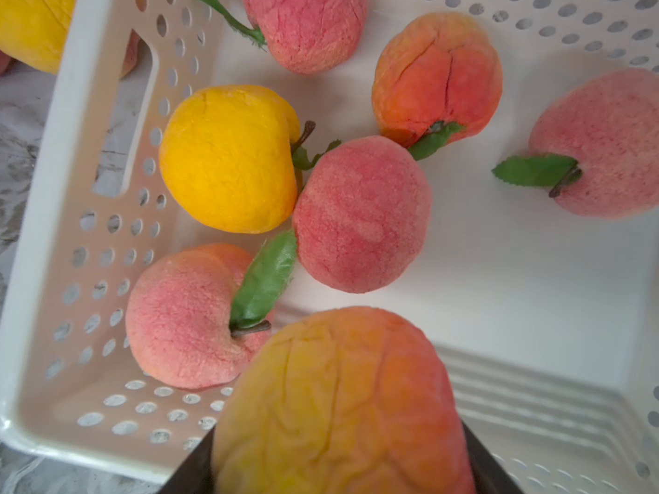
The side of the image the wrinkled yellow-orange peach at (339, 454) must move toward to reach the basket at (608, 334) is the right.
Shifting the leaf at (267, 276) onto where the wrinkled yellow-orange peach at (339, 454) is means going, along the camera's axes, 33 millimeters right, 29 millimeters down and 80 millimeters back.
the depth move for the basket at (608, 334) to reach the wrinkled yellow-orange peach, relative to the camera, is closer
